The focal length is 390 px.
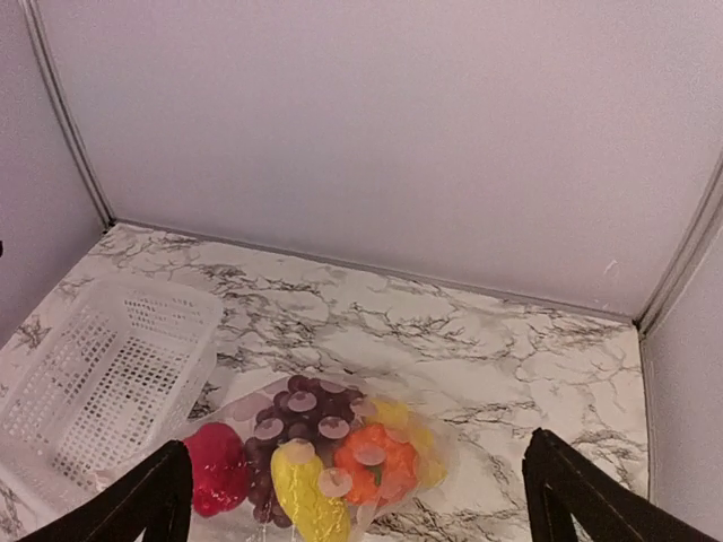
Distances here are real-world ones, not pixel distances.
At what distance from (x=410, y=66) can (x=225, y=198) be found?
1.386 feet

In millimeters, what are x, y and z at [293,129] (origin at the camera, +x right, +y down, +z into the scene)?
(-87, -206, 551)

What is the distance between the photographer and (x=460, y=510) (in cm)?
36.4

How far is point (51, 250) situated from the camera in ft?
2.39

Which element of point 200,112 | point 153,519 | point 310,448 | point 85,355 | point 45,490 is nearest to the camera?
point 153,519

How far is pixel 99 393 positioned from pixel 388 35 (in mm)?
644

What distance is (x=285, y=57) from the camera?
1.555 feet

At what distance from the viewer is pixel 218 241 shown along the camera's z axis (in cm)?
74.1

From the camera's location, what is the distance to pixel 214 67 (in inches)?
20.26

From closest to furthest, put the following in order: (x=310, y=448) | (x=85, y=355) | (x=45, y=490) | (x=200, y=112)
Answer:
(x=310, y=448), (x=45, y=490), (x=85, y=355), (x=200, y=112)

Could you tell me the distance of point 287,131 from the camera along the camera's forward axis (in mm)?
555

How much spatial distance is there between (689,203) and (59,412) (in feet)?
3.16

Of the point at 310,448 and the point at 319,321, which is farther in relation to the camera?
the point at 319,321

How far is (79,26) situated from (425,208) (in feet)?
2.42

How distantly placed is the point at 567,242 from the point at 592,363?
0.595 feet

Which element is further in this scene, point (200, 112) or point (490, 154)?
point (200, 112)

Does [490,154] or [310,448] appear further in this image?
[490,154]

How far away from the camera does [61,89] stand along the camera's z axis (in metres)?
0.64

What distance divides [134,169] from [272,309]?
0.46 metres

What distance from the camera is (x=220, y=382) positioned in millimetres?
509

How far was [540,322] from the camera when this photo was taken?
0.55m

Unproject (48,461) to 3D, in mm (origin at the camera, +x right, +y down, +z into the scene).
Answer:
(-441, 281, 396)

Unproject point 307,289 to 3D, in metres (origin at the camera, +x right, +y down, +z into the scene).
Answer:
(-0.072, 0.035, 0.630)
